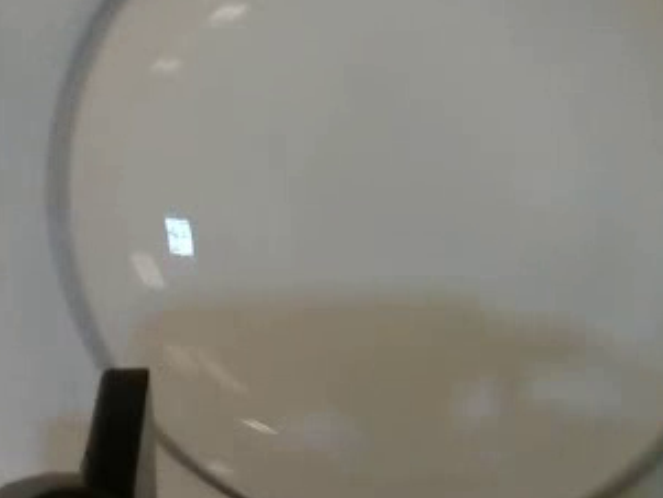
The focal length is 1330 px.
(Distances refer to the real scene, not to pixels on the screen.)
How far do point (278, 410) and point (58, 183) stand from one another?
0.095m

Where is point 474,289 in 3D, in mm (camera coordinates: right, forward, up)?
(40, 379, -11)

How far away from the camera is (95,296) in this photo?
0.395 meters

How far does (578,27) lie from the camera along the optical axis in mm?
370

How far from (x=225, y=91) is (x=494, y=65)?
7.7cm

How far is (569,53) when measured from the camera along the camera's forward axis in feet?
1.221

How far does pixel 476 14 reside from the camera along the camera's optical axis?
0.376 m

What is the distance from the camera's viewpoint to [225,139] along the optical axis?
0.386 metres

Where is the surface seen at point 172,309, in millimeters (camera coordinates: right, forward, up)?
(-46, 388, -18)

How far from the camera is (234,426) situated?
38.1cm

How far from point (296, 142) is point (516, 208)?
0.064 meters

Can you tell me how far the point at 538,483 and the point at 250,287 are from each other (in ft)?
0.311

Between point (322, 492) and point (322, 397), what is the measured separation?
0.086 ft

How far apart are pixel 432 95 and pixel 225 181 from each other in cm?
6.4

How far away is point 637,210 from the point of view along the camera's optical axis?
37.1cm

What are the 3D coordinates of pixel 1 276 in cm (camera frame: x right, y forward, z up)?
(-10.1, 40.2, -0.9)

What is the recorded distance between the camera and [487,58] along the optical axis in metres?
0.376

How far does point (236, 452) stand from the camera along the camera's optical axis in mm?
378
